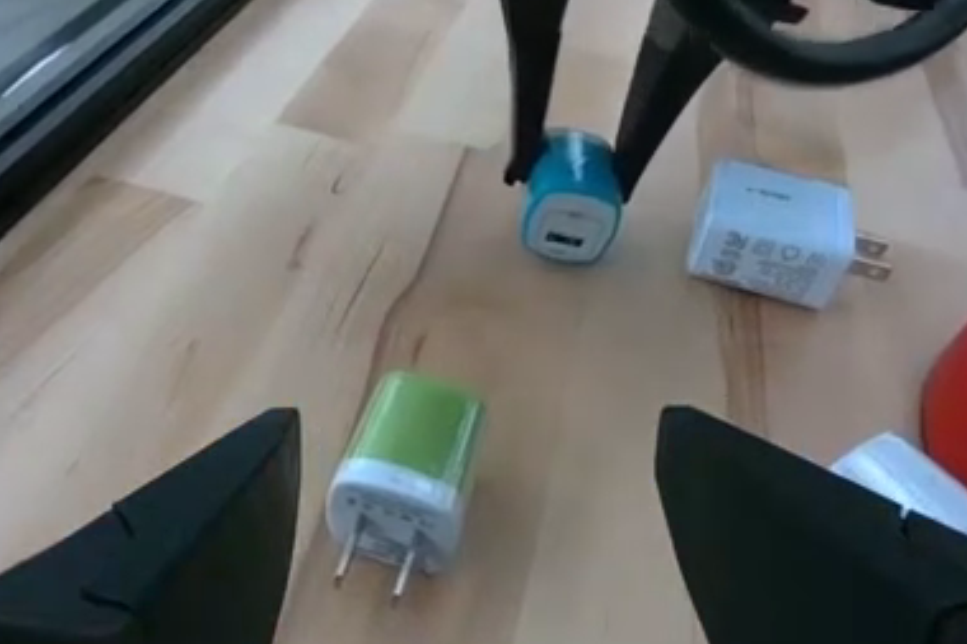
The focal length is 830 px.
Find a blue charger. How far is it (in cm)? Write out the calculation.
Pixel: (566, 202)
Edges: (562, 263), (586, 133)
Apparent size = √((586 − 562)² + (263 − 133)²) = 132 px
Physical size ≈ 4.2 cm
Depth = focal length × physical size ÷ apparent size = 830 × 4.2 ÷ 132 = 26.4 cm
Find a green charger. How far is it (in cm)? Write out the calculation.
Pixel: (405, 462)
Edges: (382, 562), (428, 376)
Apparent size = √((428 − 382)² + (562 − 376)²) = 192 px
Physical size ≈ 4.2 cm
Depth = focal length × physical size ÷ apparent size = 830 × 4.2 ÷ 192 = 18.2 cm
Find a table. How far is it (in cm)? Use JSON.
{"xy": [227, 311], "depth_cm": 24.3}
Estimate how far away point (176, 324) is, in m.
0.238
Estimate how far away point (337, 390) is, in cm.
22.5
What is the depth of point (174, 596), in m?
0.063
